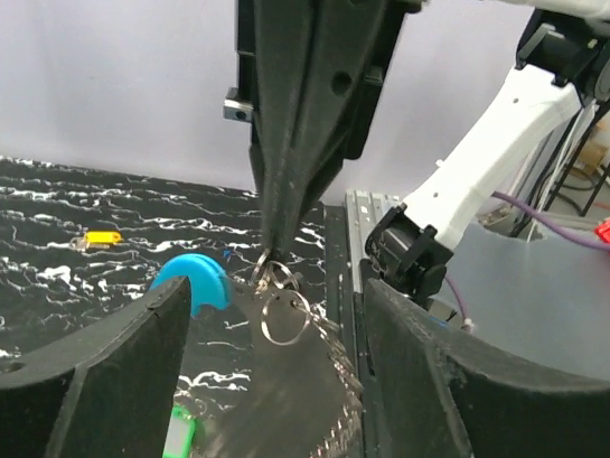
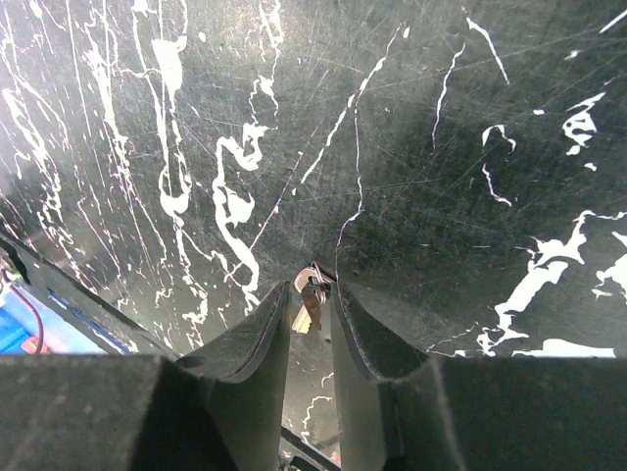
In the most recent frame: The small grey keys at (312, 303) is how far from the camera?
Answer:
around 17.4cm
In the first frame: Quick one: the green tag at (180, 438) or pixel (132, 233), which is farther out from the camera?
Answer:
pixel (132, 233)
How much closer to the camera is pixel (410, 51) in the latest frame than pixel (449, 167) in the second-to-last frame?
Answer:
38.0cm
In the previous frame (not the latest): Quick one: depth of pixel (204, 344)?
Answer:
around 49.2cm
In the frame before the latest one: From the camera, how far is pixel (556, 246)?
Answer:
around 78.4cm
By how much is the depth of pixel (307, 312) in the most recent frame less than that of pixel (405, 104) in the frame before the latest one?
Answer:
52.3cm
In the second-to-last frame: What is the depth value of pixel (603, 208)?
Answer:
around 261.1cm
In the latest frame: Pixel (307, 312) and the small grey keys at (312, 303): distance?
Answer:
around 1.3cm
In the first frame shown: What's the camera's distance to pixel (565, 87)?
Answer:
around 42.6cm
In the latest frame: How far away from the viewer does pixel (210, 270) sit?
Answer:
around 21.7cm
